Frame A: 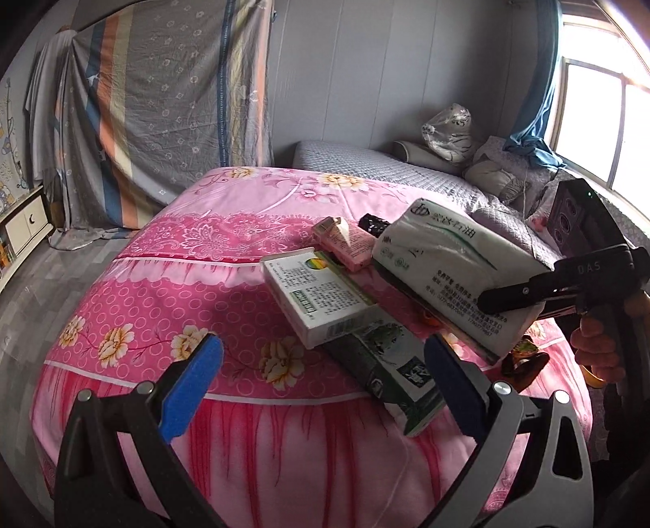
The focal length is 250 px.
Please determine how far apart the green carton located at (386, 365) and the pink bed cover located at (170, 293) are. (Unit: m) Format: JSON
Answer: {"value_m": 0.24}
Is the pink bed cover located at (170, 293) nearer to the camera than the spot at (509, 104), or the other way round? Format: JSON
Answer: {"value": "pink bed cover located at (170, 293)"}
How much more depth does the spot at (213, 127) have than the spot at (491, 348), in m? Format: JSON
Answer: {"value_m": 1.02}
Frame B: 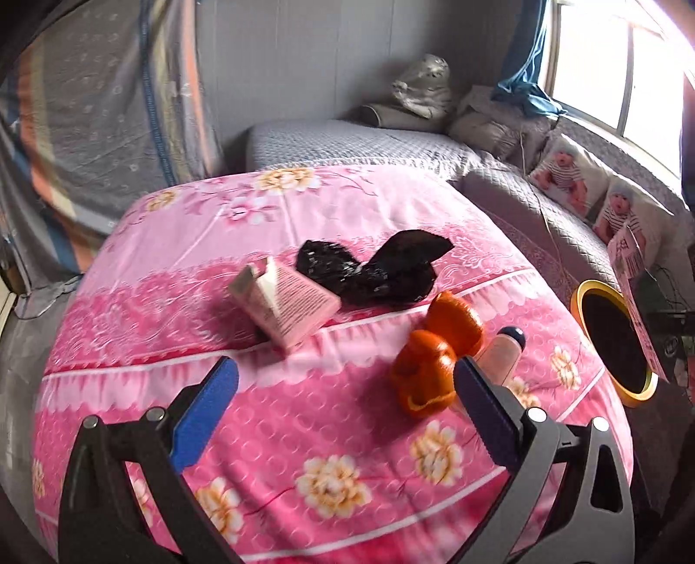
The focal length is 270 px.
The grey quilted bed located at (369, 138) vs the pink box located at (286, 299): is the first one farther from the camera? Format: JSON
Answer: {"value": true}
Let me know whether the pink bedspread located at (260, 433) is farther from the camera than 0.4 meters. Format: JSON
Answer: {"value": false}
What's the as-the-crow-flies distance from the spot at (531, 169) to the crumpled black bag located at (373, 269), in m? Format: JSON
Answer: {"value_m": 1.55}
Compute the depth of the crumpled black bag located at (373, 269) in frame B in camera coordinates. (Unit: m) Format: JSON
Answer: {"value_m": 0.27}
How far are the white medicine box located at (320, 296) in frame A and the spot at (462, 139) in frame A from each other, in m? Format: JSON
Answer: {"value_m": 2.17}
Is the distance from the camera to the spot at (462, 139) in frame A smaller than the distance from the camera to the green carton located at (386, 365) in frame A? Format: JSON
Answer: {"value": false}
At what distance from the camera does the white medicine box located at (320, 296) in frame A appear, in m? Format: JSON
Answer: {"value_m": 0.20}
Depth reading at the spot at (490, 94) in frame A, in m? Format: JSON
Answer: {"value_m": 1.62}
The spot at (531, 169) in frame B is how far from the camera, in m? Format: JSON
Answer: {"value_m": 1.20}
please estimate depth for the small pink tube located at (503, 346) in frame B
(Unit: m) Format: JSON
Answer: {"value_m": 0.21}
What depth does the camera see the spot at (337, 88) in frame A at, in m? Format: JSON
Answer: {"value_m": 1.58}
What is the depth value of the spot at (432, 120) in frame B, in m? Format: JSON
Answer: {"value_m": 1.59}
